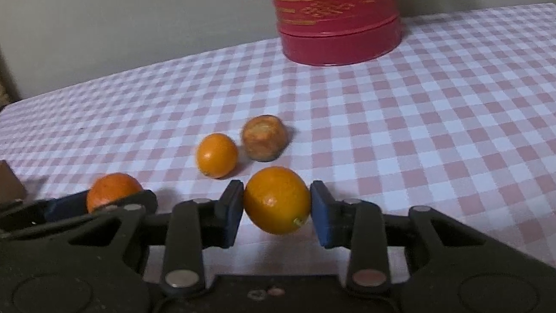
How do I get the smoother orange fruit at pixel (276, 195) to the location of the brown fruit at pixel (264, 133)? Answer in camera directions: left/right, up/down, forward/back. left 0.3 inches, then up 0.8 inches, then forward 3.8 inches
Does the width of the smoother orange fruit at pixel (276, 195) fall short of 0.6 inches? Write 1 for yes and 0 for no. 0
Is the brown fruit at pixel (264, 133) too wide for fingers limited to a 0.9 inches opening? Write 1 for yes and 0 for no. 1
